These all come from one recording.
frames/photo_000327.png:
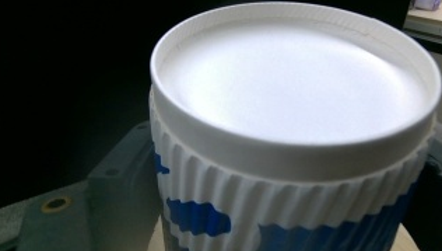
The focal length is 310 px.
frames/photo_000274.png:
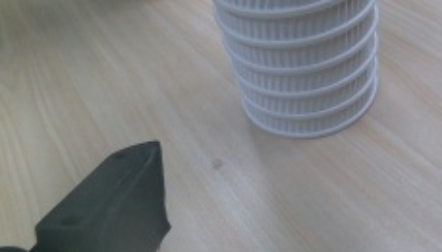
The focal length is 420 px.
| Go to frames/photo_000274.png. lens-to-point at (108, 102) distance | 28.5 centimeters |
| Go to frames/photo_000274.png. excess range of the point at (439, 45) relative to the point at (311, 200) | 4.6 centimeters |
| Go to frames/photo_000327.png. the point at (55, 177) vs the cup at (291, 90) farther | The point at (55, 177) |
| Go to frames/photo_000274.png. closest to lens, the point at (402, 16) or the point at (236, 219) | The point at (236, 219) |
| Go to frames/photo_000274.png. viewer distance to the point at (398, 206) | 17.8 centimeters |
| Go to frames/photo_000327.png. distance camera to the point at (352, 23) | 8.3 centimeters |
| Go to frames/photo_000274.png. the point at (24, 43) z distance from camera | 37.1 centimeters |
